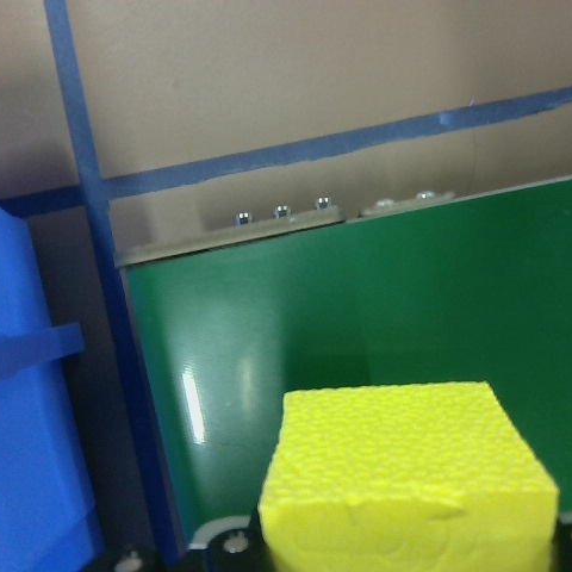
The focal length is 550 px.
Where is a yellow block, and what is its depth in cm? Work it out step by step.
Pixel: (391, 477)
Edge pixels: (267, 477), (549, 477)
Apparent span = 549 - 267 = 282 px
True span ≈ 6.1 cm
Distance = focal length × true span / apparent span = 550 × 6.1 / 282 = 11.9 cm
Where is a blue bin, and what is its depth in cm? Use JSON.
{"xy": [29, 501], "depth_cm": 20.3}
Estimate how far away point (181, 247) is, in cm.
18.5
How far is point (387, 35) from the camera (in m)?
0.25
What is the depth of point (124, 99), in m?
0.25
